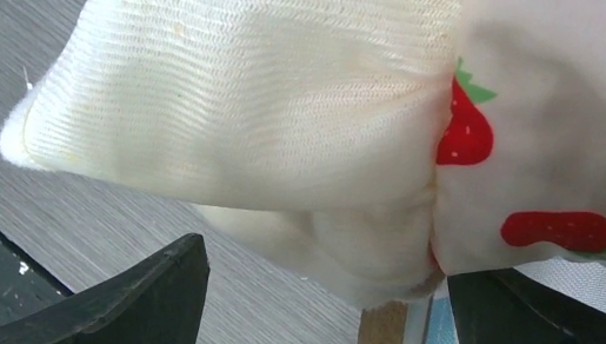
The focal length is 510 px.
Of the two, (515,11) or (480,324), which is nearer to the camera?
(515,11)

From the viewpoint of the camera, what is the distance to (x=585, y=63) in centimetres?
5.9

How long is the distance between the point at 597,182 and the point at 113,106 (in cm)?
7.1

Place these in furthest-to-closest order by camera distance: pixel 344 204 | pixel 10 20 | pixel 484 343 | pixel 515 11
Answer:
1. pixel 10 20
2. pixel 484 343
3. pixel 344 204
4. pixel 515 11

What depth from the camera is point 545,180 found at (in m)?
0.072

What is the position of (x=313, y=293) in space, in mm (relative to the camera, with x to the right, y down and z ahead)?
(6, 67, 276)

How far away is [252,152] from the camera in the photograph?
7.4 centimetres

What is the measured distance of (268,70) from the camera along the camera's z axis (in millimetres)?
70

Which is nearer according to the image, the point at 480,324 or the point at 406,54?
the point at 406,54

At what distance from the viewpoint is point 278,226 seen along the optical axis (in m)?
0.093

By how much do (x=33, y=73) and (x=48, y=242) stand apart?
0.105m

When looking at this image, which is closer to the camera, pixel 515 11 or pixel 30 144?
pixel 515 11

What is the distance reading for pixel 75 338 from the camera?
0.254ft

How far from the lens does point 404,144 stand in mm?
74

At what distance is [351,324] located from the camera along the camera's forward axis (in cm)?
27.3

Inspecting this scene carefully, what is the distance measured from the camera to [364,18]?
66 millimetres

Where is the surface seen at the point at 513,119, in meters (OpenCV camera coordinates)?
(0.029, -0.007, 0.068)

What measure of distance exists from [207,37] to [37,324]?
5.6cm

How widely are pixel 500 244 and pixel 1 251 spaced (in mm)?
353

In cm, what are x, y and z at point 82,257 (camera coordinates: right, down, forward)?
(-13.7, 5.4, 32.6)

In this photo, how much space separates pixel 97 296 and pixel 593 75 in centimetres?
9.2

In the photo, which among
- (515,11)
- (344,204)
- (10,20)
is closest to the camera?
(515,11)

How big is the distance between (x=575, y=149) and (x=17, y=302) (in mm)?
378
